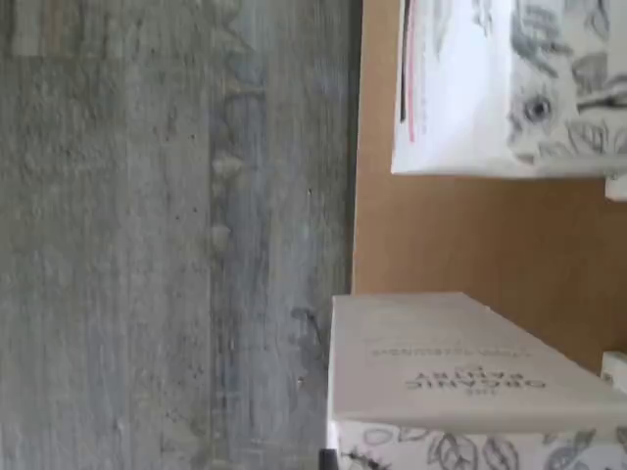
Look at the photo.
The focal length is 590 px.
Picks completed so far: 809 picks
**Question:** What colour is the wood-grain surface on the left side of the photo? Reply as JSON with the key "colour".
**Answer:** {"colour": "grey"}

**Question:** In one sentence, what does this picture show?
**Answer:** A close view from above shows white packages with printed plant-like drawings on a brown surface, next to a grey wood-grain surface.

**Question:** Quick one: depth of the spot at pixel <359, 185>, in metres? Just the number.
**Answer:** 0.342

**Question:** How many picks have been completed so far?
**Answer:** 809 picks

